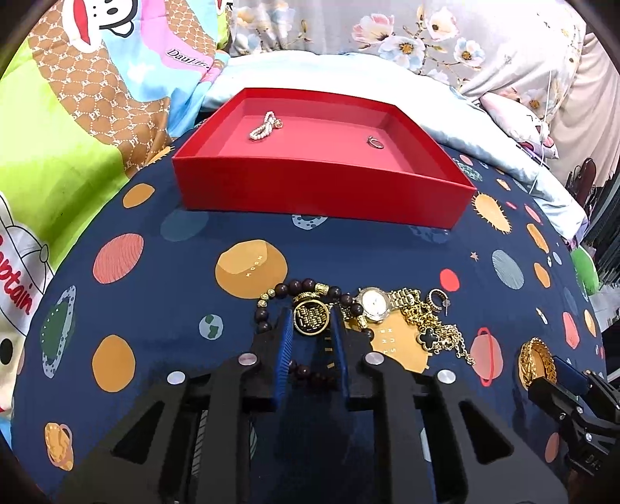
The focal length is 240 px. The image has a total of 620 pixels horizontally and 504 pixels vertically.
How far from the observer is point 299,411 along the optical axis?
97 millimetres

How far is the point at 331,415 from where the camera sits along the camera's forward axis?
96mm

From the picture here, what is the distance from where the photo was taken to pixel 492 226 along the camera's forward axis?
216 mm

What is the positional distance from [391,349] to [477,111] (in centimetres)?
118.1

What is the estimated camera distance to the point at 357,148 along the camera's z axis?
0.277m

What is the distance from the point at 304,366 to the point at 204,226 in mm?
122

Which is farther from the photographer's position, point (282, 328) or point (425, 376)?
point (282, 328)

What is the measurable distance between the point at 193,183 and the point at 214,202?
23mm

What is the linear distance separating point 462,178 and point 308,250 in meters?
0.154

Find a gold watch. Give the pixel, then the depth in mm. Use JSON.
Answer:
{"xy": [372, 304], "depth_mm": 136}

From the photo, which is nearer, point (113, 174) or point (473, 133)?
point (113, 174)

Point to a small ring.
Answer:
[374,143]

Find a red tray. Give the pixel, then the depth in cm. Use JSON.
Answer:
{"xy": [321, 186], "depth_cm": 16.2}

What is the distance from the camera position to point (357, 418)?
0.096 metres

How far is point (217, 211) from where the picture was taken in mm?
178

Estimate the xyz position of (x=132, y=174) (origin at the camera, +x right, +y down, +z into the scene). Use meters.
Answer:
(-0.211, -0.092, 0.214)

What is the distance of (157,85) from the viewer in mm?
242

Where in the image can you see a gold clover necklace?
(433, 333)

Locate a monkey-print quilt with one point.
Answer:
[78, 116]

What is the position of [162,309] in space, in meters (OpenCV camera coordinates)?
(-0.088, 0.034, 0.119)

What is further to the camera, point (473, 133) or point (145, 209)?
point (473, 133)

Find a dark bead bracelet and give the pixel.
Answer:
(302, 288)

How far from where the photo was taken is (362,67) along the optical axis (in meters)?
0.748
